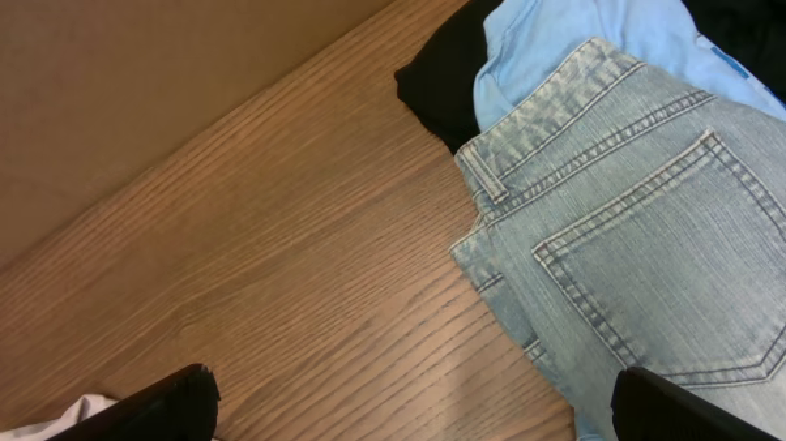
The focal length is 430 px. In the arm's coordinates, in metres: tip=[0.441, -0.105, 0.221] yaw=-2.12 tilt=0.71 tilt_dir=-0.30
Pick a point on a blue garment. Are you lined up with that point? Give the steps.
Blue garment: pixel (549, 52)
Spot straight below the gripper: (478, 358)
Error right in the image ~ 0.060 m
Error up in the image ~ 0.216 m
Image right, in the arm's axes = (cos(yaw), sin(yaw)) = (cos(-2.12), sin(-2.12)) = (-0.522, -0.853)
Image up, in the arm's axes = (-sin(yaw), cos(yaw)) = (0.853, -0.522)
Move = error right * image right + error up * image up = 0.060 * (-0.522, -0.853) + 0.216 * (0.853, -0.522) = (0.153, -0.164) m
Goal = tip + move = (0.441, -0.105) + (0.153, -0.164) = (0.594, -0.269) m
Length of the move = sqrt(0.153**2 + (-0.164)**2) = 0.224 m
Lined up (within 0.02 m)? 0.224 >= 0.02, so no
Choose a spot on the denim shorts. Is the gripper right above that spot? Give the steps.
Denim shorts: pixel (653, 248)
Spot straight below the gripper: (478, 358)
Error right in the image ~ 0.110 m
Error up in the image ~ 0.067 m
Image right, in the arm's axes = (cos(yaw), sin(yaw)) = (cos(-2.12), sin(-2.12)) = (-0.522, -0.853)
Image up, in the arm's axes = (-sin(yaw), cos(yaw)) = (0.853, -0.522)
Move = error right * image right + error up * image up = 0.110 * (-0.522, -0.853) + 0.067 * (0.853, -0.522) = (0.000, -0.129) m
Goal = tip + move = (0.441, -0.105) + (0.000, -0.129) = (0.441, -0.234) m
Length of the move = sqrt(0.000**2 + (-0.129)**2) = 0.129 m
Lined up (within 0.02 m)? 0.129 >= 0.02, so no
